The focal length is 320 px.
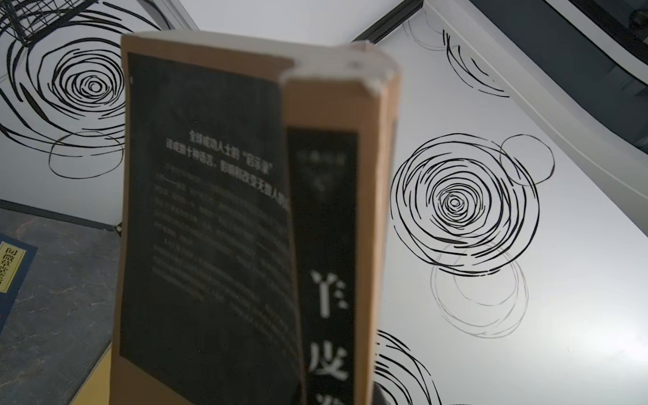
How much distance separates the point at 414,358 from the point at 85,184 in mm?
755

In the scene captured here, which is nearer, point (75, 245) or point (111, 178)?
point (75, 245)

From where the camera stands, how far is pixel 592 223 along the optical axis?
0.667m

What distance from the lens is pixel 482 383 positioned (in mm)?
632

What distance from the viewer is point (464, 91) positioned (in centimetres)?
78.9

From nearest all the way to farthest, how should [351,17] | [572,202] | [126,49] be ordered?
[126,49] < [572,202] < [351,17]

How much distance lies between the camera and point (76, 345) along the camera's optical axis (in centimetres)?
51.1

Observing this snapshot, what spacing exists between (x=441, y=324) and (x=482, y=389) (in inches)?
5.43

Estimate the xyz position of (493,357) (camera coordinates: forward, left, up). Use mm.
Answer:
(640, -352, -299)

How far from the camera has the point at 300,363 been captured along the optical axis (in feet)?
0.197

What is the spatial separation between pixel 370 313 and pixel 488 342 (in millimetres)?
729

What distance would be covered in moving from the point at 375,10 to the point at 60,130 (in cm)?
71.1

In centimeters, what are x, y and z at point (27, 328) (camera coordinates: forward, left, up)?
(46.7, 41.5, -16.5)

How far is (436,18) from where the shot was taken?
0.854 metres

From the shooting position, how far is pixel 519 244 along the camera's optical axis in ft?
2.239

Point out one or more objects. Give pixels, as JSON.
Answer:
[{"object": "brown book", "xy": [205, 243]}]

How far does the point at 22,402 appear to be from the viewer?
1.318ft
